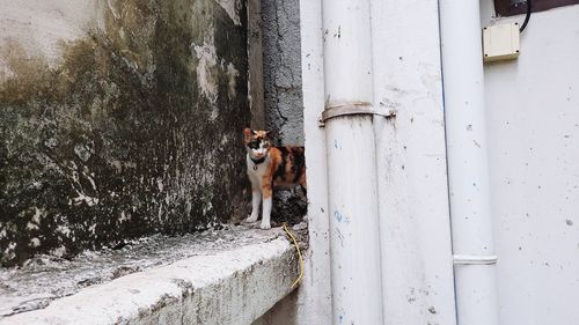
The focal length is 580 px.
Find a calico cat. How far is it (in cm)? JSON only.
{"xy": [270, 170], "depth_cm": 195.9}
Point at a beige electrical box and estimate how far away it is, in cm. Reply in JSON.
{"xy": [500, 42], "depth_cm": 154.7}
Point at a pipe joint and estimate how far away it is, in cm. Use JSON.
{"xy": [352, 110], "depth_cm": 141.7}
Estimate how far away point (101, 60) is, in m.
1.38
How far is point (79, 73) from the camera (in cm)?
132.1
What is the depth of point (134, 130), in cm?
145.9
